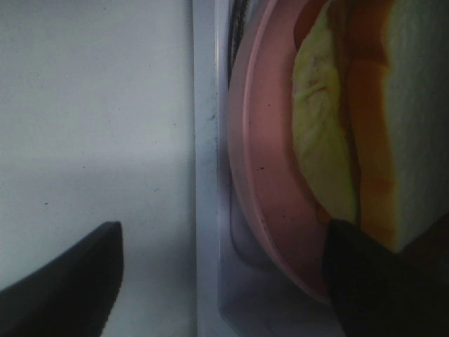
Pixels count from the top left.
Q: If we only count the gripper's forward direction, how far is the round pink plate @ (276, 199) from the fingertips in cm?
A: 7.4
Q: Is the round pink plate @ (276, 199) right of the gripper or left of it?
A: right
